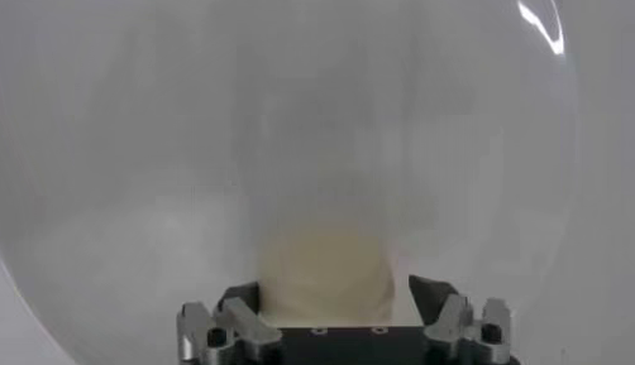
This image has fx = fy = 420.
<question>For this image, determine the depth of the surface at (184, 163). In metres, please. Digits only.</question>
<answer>0.210</answer>
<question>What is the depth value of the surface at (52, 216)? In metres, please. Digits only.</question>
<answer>0.193</answer>
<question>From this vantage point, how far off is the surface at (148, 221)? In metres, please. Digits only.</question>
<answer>0.208</answer>
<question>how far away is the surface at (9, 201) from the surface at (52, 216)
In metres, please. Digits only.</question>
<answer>0.018</answer>
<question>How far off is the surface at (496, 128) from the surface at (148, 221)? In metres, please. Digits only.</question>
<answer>0.201</answer>
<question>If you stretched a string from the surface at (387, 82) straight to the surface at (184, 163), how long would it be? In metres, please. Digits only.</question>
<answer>0.118</answer>
